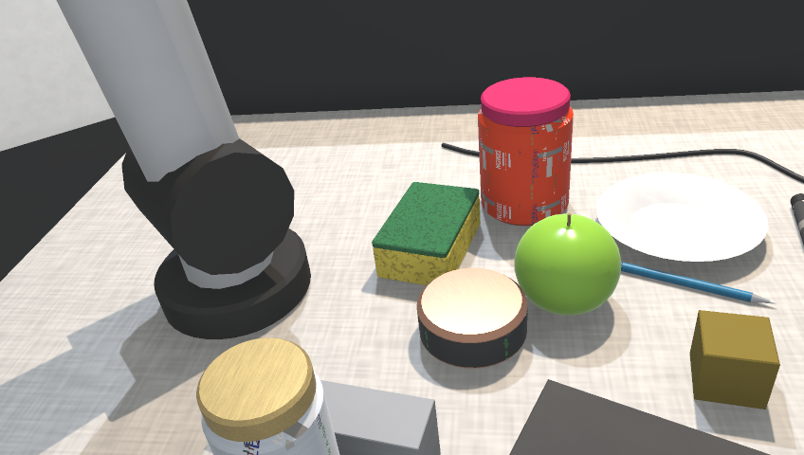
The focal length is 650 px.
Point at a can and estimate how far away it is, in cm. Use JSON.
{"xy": [472, 318], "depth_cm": 48.1}
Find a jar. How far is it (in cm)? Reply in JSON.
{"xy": [525, 150], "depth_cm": 57.7}
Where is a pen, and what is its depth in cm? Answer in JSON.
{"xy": [693, 283], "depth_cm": 52.9}
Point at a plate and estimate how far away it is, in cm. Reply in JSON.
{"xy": [682, 217], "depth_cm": 60.9}
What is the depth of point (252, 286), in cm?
54.0
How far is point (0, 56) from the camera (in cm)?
293.4
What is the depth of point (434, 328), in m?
0.479
